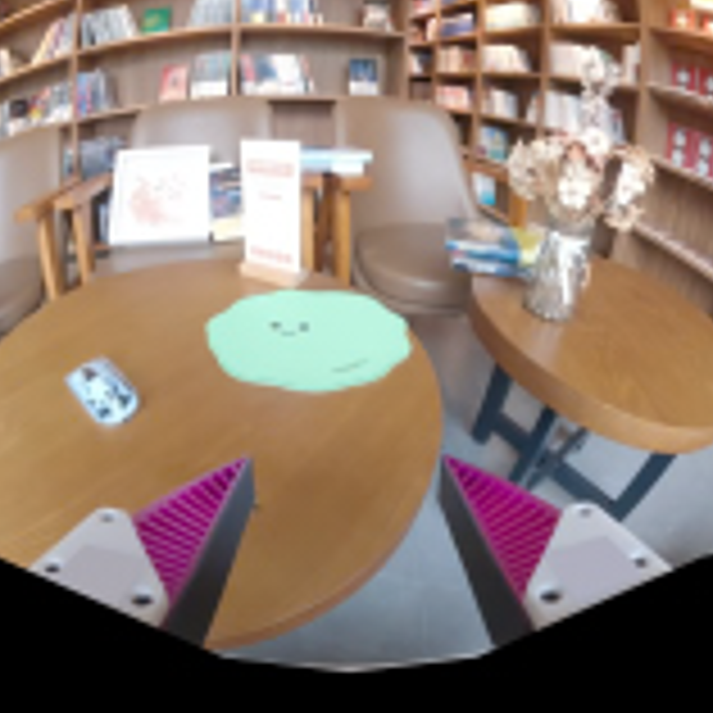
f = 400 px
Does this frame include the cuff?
No
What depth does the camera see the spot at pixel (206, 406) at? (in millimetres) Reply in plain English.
The spot at pixel (206, 406) sits 377 mm from the camera.
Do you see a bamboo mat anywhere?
No
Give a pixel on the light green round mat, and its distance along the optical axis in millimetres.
(311, 342), 474 mm
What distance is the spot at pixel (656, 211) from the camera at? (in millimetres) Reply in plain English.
The range from the camera to the spot at pixel (656, 211) is 1567 mm.
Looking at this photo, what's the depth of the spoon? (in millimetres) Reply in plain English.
I can't answer that: there isn't a spoon in the photo.
